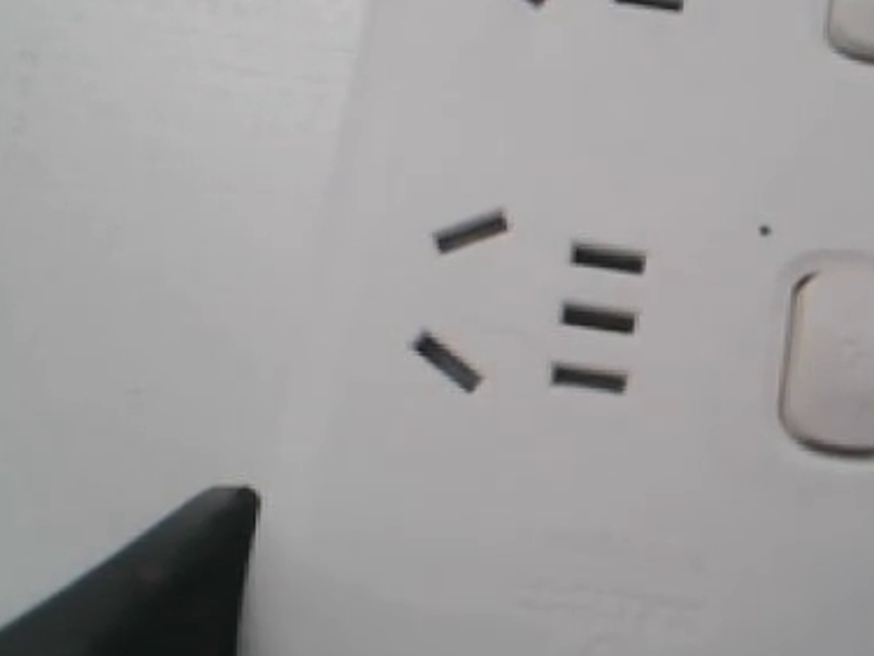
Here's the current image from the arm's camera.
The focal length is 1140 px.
For the TCP to aim directly at the power strip seen at (617,564), the required in-plane correction is 0.0 inches left and 0.6 inches up.
The depth of the power strip seen at (617,564) is 4.0 inches.
